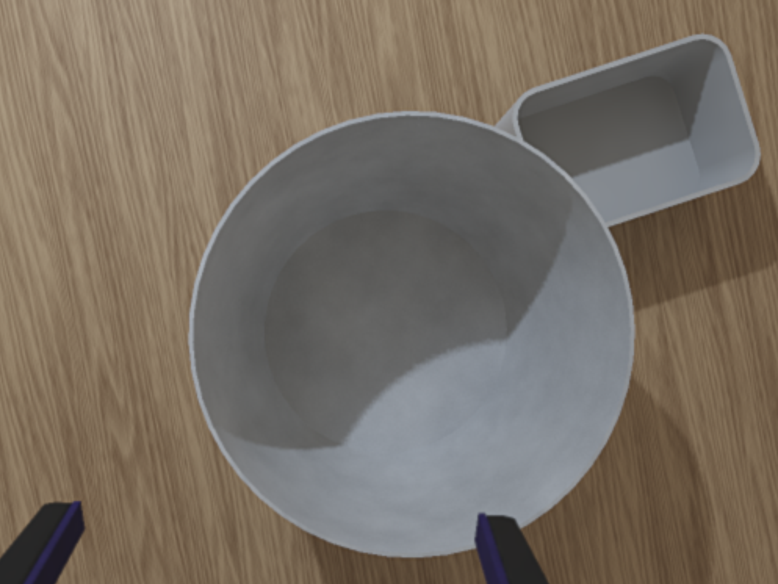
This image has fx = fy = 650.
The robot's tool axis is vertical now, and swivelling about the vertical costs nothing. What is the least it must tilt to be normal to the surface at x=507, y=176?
84°.

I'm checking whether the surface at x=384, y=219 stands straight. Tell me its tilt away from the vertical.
90°.

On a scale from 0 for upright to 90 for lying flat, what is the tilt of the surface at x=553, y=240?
8°.

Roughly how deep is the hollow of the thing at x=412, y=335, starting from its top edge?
0.113 meters.

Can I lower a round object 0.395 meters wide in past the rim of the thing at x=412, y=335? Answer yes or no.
No.

